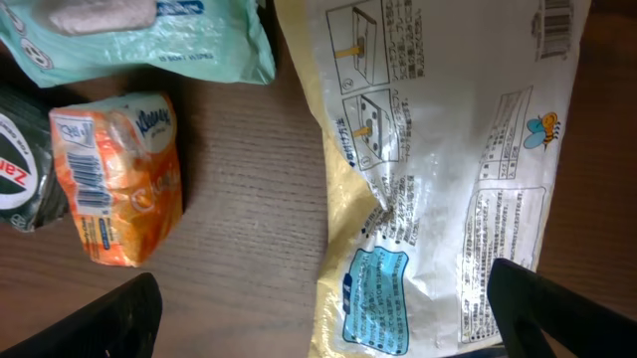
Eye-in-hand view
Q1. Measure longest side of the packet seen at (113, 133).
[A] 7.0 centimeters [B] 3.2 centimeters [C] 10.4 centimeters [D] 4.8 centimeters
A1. A

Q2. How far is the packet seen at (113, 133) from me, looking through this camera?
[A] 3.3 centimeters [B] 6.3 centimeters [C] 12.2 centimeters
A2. C

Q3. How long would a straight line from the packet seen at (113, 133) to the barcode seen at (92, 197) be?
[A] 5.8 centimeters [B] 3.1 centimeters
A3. B

